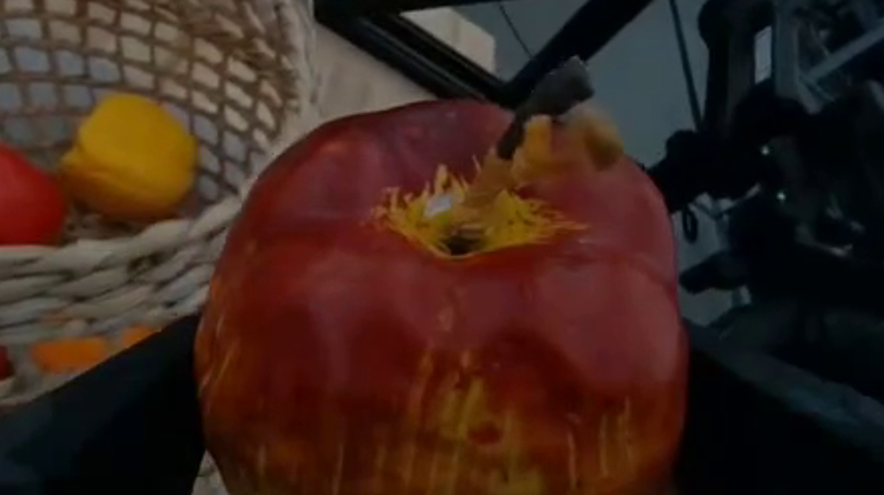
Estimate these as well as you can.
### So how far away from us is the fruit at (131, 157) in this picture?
roughly 408 mm

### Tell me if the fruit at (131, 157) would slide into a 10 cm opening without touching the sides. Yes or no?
yes

